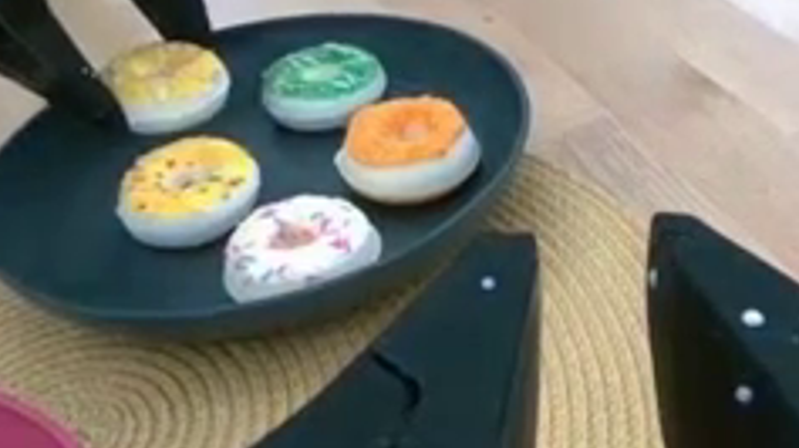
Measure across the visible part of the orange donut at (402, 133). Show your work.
True size ~ 4.3 cm
Edges: (344, 139), (464, 124)
Apparent size = sqrt((464 - 344)**2 + (139 - 124)**2) = 121 px
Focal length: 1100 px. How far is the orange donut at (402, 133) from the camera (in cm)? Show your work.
Depth = focal length * true size / apparent size = 1100 * 4.3 / 121 = 39.1 cm
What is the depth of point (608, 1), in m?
0.526
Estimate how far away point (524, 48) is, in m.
0.491
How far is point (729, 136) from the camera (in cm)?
40.7
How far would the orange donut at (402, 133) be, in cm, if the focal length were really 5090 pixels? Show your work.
Depth = focal length * true size / apparent size = 5090 * 4.3 / 121 = 180.9 cm
